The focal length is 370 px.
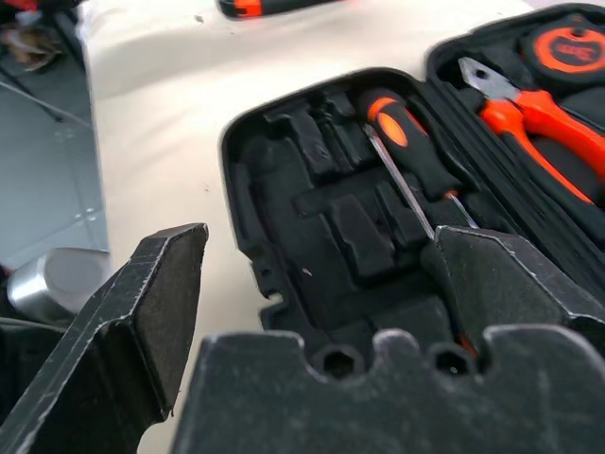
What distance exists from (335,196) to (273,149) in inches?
2.30

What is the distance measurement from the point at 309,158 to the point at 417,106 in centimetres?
7.9

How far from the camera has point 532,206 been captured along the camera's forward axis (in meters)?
0.190

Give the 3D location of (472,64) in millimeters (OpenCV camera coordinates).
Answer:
(118, -109, 254)

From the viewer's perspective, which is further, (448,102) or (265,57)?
(265,57)

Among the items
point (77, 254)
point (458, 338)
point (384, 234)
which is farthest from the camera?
point (77, 254)

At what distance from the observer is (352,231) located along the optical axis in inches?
7.94

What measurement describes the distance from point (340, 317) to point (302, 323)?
2.3 cm

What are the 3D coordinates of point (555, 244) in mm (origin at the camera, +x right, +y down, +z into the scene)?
(123, 9, 178)

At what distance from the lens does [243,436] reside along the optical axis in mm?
40

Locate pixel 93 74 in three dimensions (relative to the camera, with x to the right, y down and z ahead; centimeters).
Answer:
(-20.2, -14.8, 36.4)

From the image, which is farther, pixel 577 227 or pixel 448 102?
pixel 448 102

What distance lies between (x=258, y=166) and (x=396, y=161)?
0.089 m

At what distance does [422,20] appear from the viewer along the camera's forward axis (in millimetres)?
286

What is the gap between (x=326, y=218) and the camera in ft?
0.734

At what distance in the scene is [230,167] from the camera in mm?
235

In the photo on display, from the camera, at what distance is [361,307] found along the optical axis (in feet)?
0.627

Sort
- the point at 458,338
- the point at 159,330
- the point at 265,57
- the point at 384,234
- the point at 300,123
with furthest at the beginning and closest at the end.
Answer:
the point at 265,57 > the point at 300,123 > the point at 384,234 > the point at 458,338 > the point at 159,330

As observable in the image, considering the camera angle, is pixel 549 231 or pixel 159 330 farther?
pixel 549 231

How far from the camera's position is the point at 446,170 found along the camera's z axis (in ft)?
0.704

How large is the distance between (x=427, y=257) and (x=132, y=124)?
26.1 centimetres

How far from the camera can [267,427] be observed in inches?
1.60

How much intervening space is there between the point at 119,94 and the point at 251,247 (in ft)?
0.772
